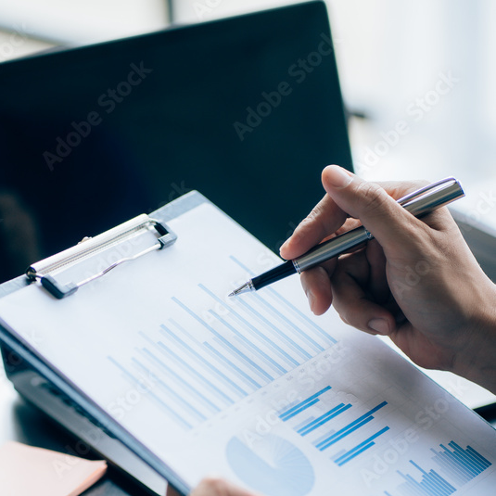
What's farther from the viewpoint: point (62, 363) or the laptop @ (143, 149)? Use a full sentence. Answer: Of point (62, 363) and the laptop @ (143, 149), the more distant from the viewpoint is the laptop @ (143, 149).
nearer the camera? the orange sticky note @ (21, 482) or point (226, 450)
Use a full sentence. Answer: Weighing the orange sticky note @ (21, 482) against point (226, 450) for camera distance, the nearer is point (226, 450).
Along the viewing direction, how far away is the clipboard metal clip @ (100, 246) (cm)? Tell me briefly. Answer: The depth of the clipboard metal clip @ (100, 246) is 75.2 cm.
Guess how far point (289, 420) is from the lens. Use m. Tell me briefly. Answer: The camera sees point (289, 420) at a depth of 0.701 m.
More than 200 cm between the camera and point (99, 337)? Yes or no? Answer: No
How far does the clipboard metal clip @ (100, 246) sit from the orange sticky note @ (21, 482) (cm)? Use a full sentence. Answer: In the real scene, the orange sticky note @ (21, 482) and the clipboard metal clip @ (100, 246) are separated by 15.8 cm, point to point.
